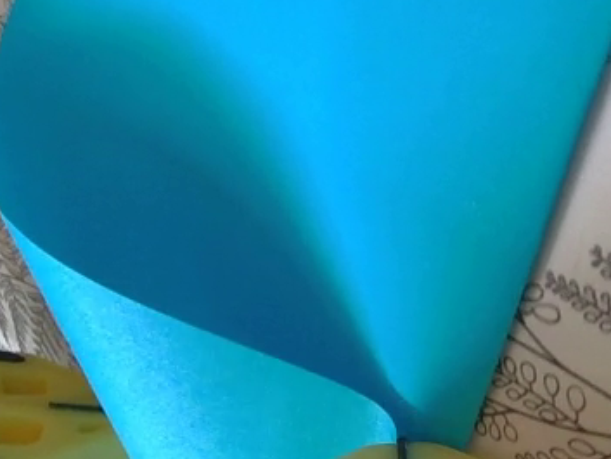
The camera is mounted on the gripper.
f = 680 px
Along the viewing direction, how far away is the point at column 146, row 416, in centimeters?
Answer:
11.5
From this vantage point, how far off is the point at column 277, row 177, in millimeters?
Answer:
92
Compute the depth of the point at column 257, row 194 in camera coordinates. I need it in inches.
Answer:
3.8
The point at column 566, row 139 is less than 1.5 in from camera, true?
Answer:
no
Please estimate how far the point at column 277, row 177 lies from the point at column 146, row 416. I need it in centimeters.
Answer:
4.9
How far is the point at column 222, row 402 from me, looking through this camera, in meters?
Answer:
0.107
